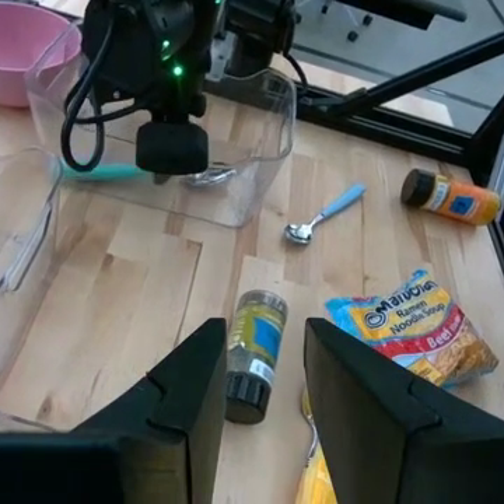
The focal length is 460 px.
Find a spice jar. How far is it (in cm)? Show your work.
Position in the image: (254, 349)
Opposite edges: (238, 422), (265, 290)
Size in the image = √((265 - 238)² + (422 - 290)²) = 135 px
Real size ≈ 11.0 cm
Distance from the camera = focal length · real size / size in the image = 460 · 11.0 / 135 = 37.5 cm
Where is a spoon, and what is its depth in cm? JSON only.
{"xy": [112, 171], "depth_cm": 48.4}
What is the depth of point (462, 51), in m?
0.574
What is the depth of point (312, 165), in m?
0.597
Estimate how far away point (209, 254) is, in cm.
46.2
